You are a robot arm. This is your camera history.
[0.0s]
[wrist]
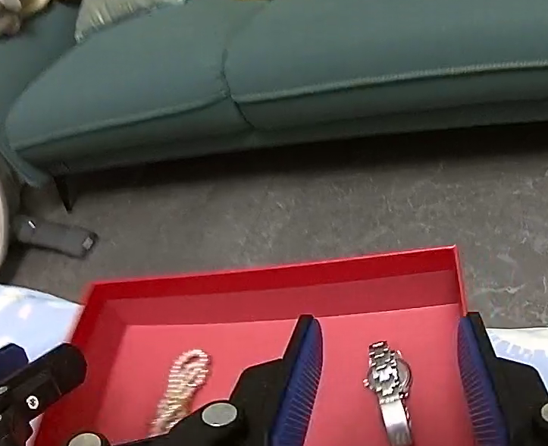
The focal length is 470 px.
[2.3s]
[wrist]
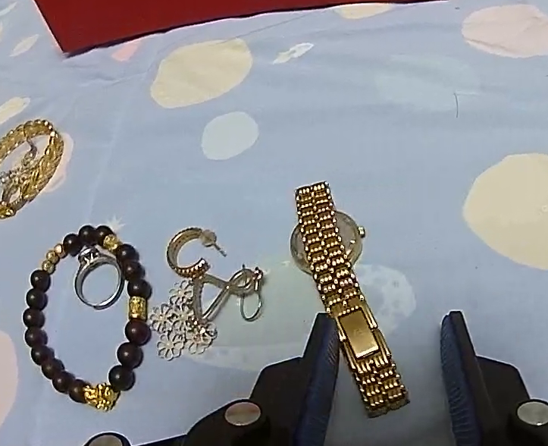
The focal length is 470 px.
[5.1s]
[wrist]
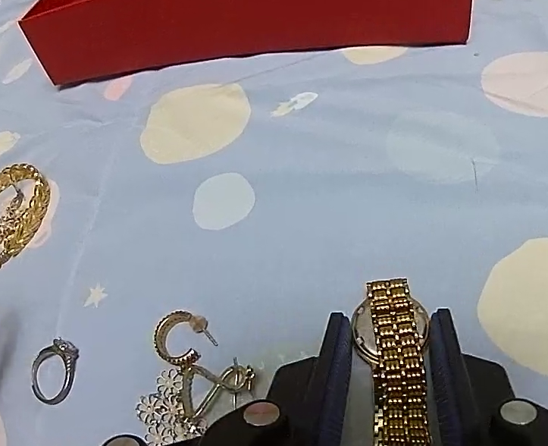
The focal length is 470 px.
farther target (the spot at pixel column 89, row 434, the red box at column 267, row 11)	red box at column 267, row 11
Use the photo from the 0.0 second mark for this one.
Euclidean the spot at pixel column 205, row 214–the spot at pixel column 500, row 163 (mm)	666
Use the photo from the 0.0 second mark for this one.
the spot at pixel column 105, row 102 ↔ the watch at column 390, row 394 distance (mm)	855
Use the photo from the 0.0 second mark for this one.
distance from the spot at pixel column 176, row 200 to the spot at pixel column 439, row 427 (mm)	1034
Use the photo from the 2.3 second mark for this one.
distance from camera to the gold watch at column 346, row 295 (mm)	132
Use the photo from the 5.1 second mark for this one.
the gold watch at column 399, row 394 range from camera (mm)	107
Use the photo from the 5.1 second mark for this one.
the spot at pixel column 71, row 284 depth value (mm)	170
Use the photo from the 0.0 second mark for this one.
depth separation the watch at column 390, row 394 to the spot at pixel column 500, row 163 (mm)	646
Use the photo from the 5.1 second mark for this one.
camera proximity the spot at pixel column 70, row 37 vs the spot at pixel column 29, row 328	spot at pixel column 29, row 328
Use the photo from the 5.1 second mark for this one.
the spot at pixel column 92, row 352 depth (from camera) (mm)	151
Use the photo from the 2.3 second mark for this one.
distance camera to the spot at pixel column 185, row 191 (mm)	177
